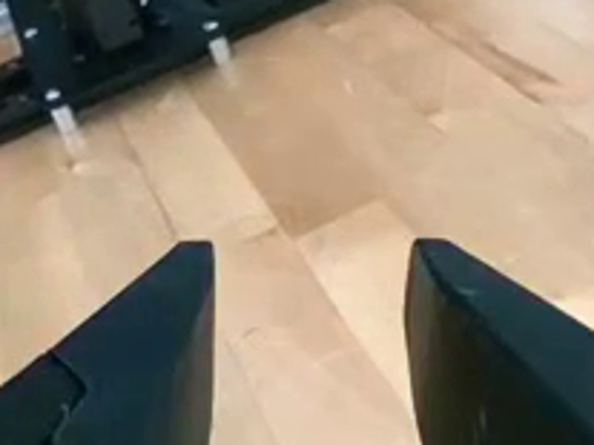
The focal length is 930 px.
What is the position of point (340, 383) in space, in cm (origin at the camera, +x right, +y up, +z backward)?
(1.5, -5.8, -35.2)

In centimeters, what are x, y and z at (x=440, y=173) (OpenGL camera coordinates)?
(6.4, 2.3, -42.7)

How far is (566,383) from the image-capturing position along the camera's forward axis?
0.073 m

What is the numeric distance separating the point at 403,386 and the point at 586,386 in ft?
0.902

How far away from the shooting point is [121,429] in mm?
63

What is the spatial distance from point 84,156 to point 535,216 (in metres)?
0.252

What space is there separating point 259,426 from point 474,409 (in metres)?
0.267

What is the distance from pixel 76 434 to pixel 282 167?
40.3cm

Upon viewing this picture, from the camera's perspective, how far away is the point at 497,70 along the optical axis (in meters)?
0.478

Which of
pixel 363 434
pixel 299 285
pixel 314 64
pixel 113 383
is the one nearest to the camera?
pixel 113 383

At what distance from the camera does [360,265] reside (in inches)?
15.61

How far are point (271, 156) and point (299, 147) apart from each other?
0.015 meters

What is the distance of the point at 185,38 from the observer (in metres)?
0.552

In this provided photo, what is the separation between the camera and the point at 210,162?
0.482m

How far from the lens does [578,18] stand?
1.631 ft

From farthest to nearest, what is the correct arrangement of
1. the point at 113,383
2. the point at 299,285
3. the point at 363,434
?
the point at 299,285
the point at 363,434
the point at 113,383

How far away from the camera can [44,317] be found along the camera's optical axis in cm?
42.2

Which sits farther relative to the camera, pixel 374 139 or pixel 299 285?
pixel 374 139

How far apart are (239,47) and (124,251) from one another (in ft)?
0.586

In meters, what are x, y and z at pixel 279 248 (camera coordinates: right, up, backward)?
(-0.009, -0.011, -0.417)

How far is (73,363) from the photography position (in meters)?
0.072

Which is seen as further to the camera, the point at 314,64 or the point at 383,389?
the point at 314,64

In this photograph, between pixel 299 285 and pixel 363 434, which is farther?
pixel 299 285
